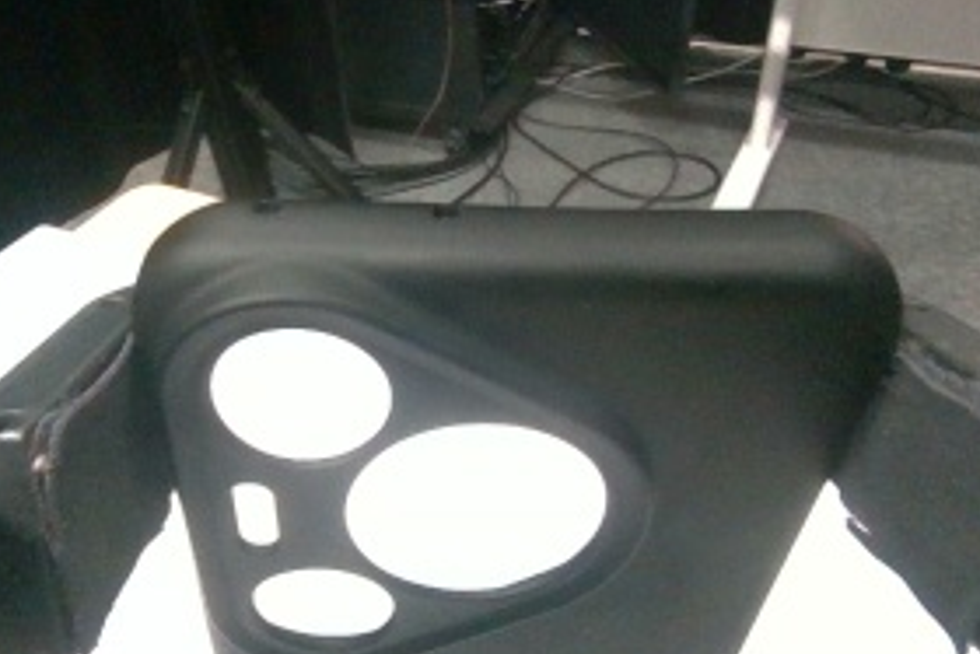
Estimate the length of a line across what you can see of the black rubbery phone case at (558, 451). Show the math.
True span ≈ 7.3 cm
Endpoints: (173, 451), (841, 451)
Span in the image = 841 - 173 = 668 px
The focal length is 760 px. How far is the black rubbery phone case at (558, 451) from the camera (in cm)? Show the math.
Depth = focal length * true span / span in the image = 760 * 7.3 / 668 = 8.3 cm
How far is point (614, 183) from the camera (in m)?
1.62
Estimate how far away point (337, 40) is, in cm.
147.4
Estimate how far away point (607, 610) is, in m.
0.09
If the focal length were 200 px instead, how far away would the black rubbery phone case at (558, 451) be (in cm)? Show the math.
Depth = focal length * true span / span in the image = 200 * 7.3 / 668 = 2.2 cm
